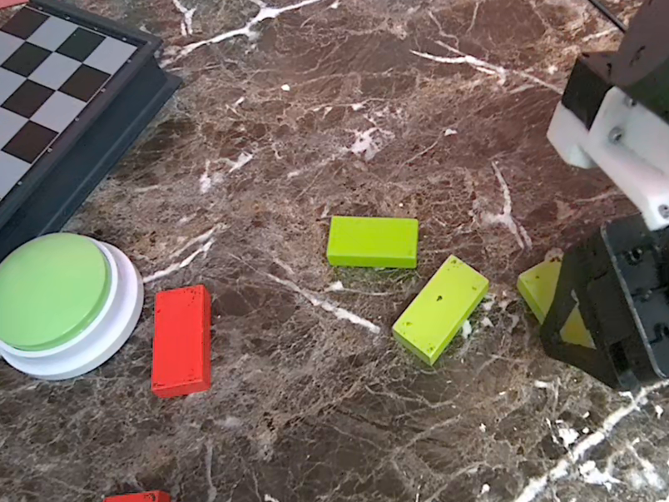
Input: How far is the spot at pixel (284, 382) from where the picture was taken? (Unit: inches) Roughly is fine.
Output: about 13 in
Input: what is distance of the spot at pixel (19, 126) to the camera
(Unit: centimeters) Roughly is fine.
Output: about 43 cm
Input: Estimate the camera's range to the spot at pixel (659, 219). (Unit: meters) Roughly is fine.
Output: about 0.22 m
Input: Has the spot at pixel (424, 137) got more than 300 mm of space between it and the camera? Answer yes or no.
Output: yes
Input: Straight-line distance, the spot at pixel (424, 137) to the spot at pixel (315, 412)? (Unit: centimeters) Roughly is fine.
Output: about 20 cm
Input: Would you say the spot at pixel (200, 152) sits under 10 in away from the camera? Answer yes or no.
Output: no
